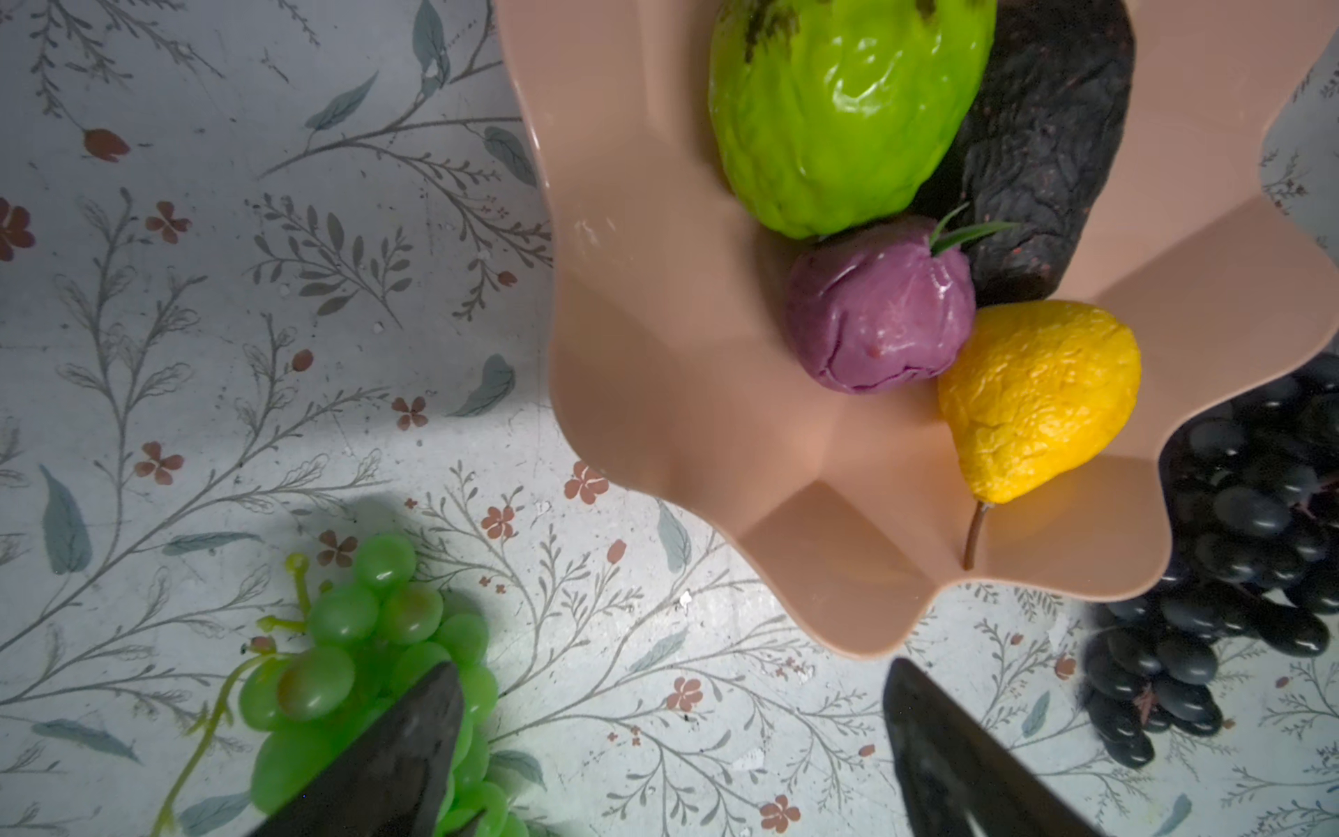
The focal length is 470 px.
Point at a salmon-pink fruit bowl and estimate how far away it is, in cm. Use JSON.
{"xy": [825, 478], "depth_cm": 17.0}
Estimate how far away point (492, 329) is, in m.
0.173
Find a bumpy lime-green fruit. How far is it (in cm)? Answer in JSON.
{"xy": [844, 82], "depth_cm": 10.9}
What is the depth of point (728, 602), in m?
0.199
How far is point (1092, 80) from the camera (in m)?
0.129
